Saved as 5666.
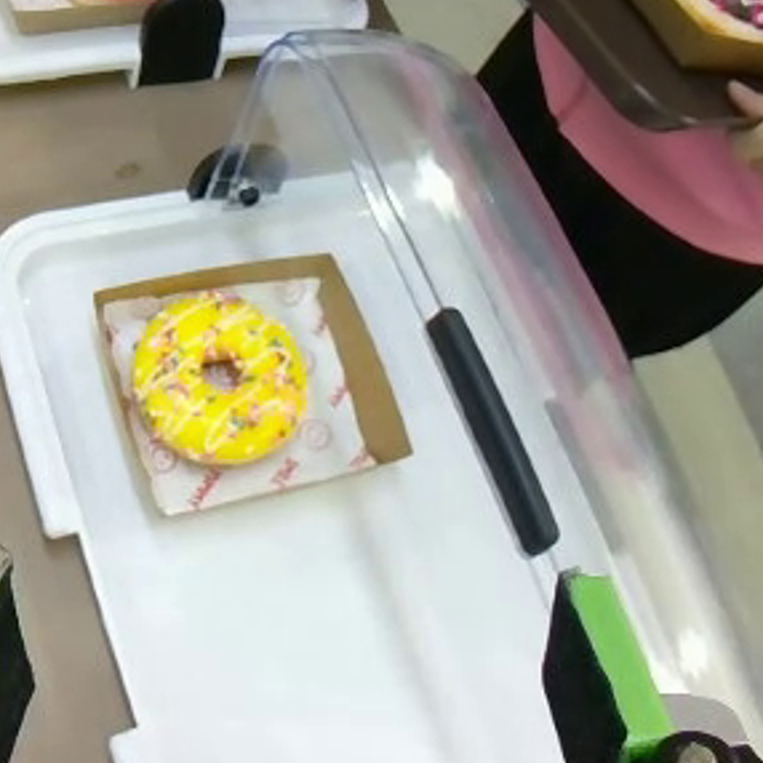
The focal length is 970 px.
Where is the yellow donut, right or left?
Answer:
left
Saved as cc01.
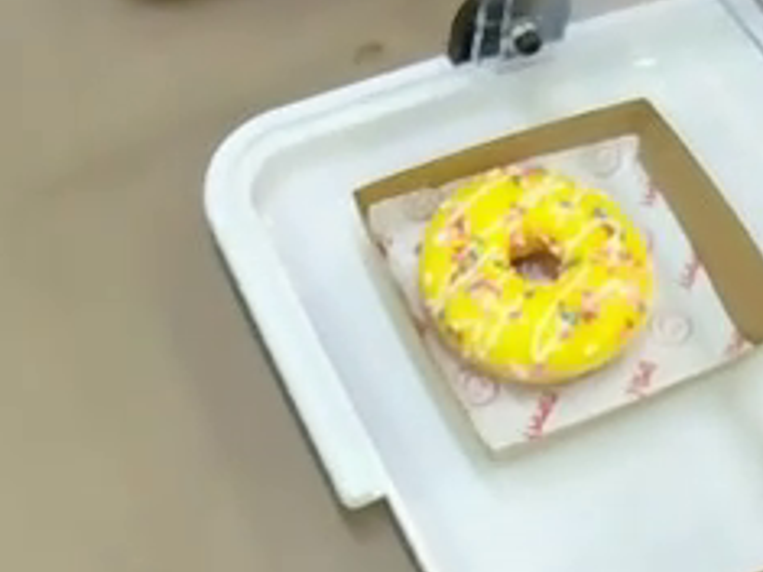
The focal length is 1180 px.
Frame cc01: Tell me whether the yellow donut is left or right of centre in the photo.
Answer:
right
